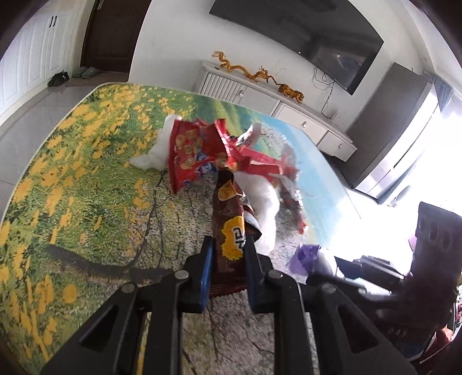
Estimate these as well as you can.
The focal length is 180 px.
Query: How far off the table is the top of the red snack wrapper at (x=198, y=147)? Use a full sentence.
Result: Measured up from the table, the highest point of the red snack wrapper at (x=198, y=147) is at 0.07 m.
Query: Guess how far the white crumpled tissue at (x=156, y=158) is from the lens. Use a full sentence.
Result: In this image, the depth of the white crumpled tissue at (x=156, y=158) is roughly 0.18 m.
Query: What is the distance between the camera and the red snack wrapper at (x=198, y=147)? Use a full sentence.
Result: The picture puts the red snack wrapper at (x=198, y=147) at a depth of 0.16 m.
